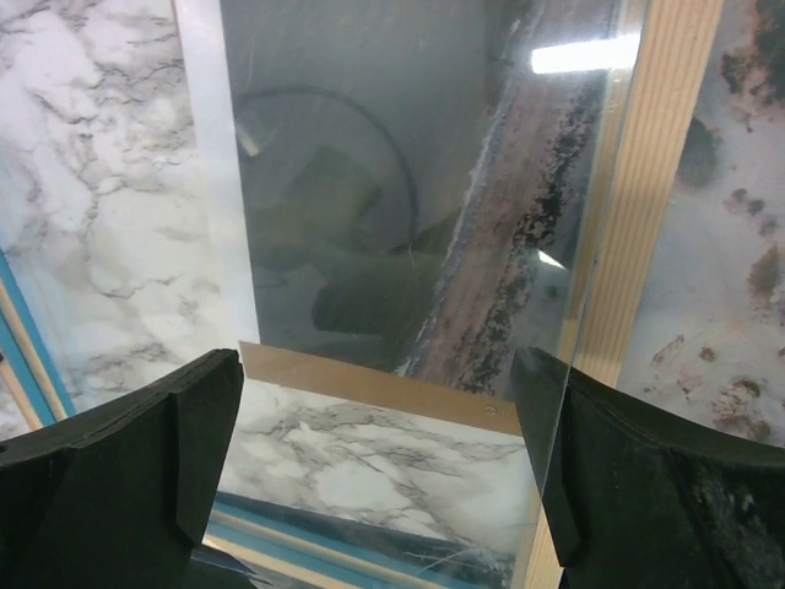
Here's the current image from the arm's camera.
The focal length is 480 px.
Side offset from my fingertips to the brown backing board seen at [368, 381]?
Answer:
0.6cm left
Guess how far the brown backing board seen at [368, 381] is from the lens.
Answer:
21.8cm
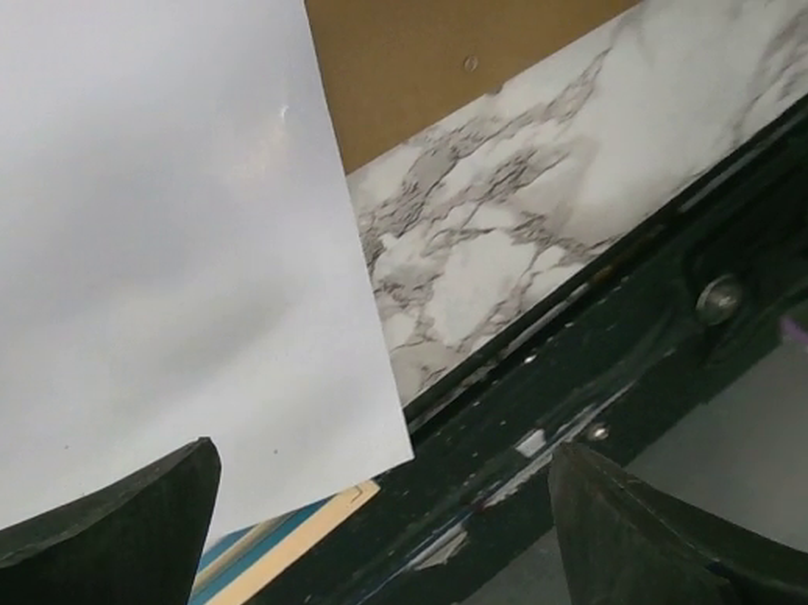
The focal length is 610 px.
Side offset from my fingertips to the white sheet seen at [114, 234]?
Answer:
9.0cm left
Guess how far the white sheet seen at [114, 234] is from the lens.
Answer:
19.6cm
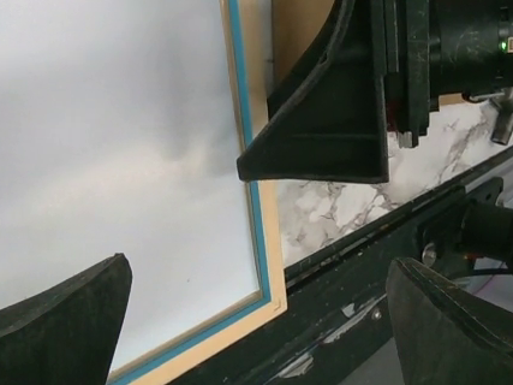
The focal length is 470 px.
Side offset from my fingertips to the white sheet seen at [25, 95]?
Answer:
11.4cm left
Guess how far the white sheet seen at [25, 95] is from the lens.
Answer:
22.1cm
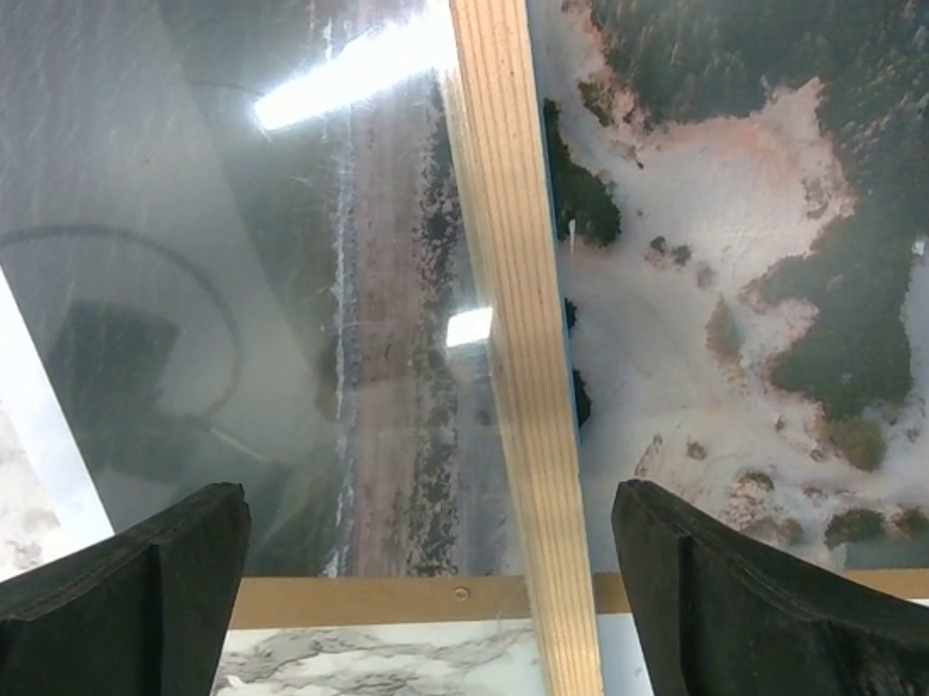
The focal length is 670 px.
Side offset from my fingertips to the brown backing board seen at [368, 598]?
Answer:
2.2cm left
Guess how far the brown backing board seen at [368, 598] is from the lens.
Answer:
21.4cm
